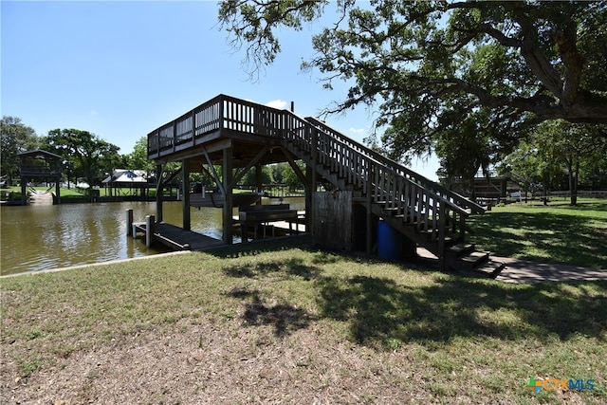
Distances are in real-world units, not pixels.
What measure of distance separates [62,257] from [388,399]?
1159 cm

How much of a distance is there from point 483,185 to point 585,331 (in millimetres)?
42502

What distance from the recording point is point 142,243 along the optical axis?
12.8 m

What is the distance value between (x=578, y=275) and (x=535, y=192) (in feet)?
174

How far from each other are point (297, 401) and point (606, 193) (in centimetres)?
5160

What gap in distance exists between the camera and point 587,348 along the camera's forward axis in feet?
9.72

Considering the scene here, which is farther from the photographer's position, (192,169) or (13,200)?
(13,200)

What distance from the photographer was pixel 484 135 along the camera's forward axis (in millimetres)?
12844

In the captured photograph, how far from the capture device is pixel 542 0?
609 centimetres

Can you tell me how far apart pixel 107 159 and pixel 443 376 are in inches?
2565

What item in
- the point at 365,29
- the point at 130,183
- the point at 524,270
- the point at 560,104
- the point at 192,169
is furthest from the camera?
the point at 130,183

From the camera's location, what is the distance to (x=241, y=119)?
9.52 meters

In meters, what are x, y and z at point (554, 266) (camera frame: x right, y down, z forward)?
(5.45, 1.40, 6.43)

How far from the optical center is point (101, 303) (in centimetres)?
428

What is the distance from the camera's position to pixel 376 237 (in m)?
7.99

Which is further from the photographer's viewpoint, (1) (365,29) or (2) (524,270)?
(1) (365,29)

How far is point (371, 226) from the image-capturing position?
755 centimetres

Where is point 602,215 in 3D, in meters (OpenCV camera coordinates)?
(15.78, 0.70, 15.62)

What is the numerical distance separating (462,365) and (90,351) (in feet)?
12.2

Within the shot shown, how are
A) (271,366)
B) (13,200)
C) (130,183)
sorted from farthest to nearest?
(130,183) > (13,200) > (271,366)

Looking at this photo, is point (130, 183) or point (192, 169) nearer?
point (192, 169)

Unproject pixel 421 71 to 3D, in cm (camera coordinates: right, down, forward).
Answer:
(470, -521, 1180)

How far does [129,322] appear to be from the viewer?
12.1 ft
